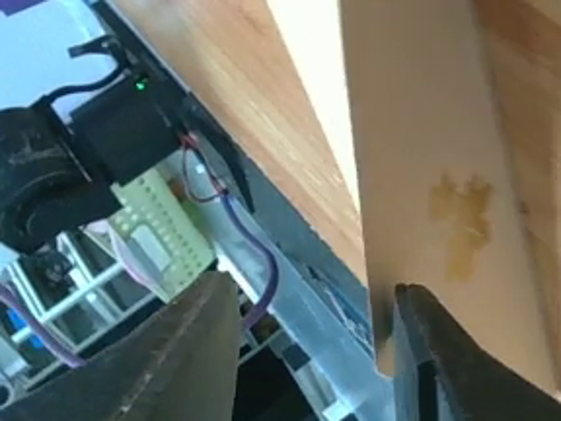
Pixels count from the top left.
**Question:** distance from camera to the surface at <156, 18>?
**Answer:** It's about 46.9 cm away.

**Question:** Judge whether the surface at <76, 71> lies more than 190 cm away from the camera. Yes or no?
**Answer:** no

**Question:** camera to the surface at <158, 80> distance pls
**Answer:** The surface at <158, 80> sits about 56.7 cm away.

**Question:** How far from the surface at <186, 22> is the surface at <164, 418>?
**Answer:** Close to 33.0 cm.

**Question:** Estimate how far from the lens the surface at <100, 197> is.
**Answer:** Close to 56.3 cm.

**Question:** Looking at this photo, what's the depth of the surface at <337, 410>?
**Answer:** It's about 101.8 cm away.

